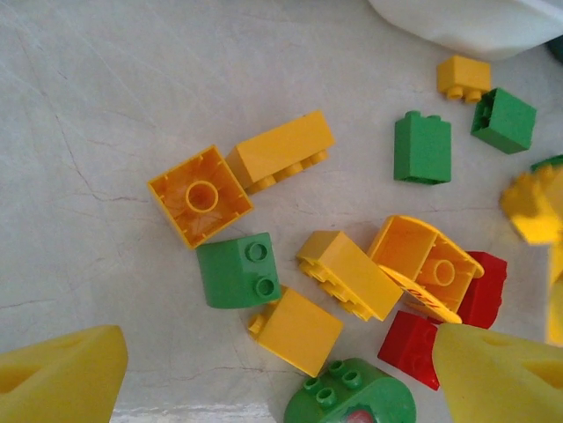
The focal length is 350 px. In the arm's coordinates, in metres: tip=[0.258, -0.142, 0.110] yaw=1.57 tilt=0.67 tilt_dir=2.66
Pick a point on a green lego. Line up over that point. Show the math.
Green lego: pixel (239, 273)
Spot straight below the gripper: (224, 308)
Gap right in the image ≈ 0.005 m
Gap up in the image ≈ 0.016 m
Image right, in the arm's axes = (cos(yaw), sin(yaw)) = (cos(1.57), sin(1.57)) = (0.001, 1.000)
Image up, in the arm's axes = (-sin(yaw), cos(yaw)) = (-1.000, 0.001)
Move = gap right × image right + gap up × image up = 0.005 × (0.001, 1.000) + 0.016 × (-1.000, 0.001) = (-0.016, 0.005) m
Target = tip + move = (0.258, -0.142) + (-0.016, 0.005) = (0.242, -0.137) m
Distance to move = √((-0.016)² + 0.005²) = 0.017 m
Lined up to begin with (within 0.02 m)? 0.017 < 0.02, so yes
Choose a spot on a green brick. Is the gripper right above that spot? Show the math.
Green brick: pixel (503, 119)
Spot straight below the gripper: (224, 308)
Gap right in the image ≈ 0.189 m
Gap up in the image ≈ 0.114 m
Image right, in the arm's axes = (cos(yaw), sin(yaw)) = (cos(1.57), sin(1.57)) = (0.001, 1.000)
Image up, in the arm's axes = (-sin(yaw), cos(yaw)) = (-1.000, 0.001)
Move = gap right × image right + gap up × image up = 0.189 × (0.001, 1.000) + 0.114 × (-1.000, 0.001) = (-0.114, 0.189) m
Target = tip + move = (0.258, -0.142) + (-0.114, 0.189) = (0.144, 0.047) m
Distance to move = √((-0.114)² + 0.189²) = 0.221 m
Lined up (within 0.02 m)? 0.221 ≥ 0.02, so no
